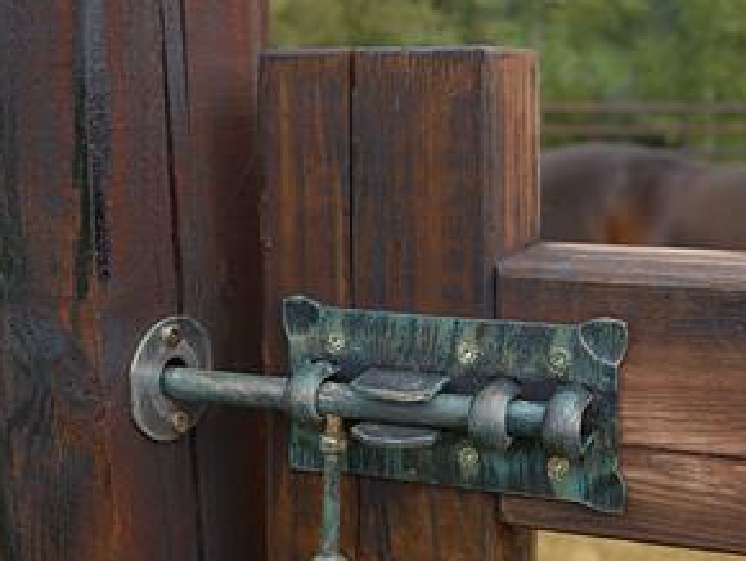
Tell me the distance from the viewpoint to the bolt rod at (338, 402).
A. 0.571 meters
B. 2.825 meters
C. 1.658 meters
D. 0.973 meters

A

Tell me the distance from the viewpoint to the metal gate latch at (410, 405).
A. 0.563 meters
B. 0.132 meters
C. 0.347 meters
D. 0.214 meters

A

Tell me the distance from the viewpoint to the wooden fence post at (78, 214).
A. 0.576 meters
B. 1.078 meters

A

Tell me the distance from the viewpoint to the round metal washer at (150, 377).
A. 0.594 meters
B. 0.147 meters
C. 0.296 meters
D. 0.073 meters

A

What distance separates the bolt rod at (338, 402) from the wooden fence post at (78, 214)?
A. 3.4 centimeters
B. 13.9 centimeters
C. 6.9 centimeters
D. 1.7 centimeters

B

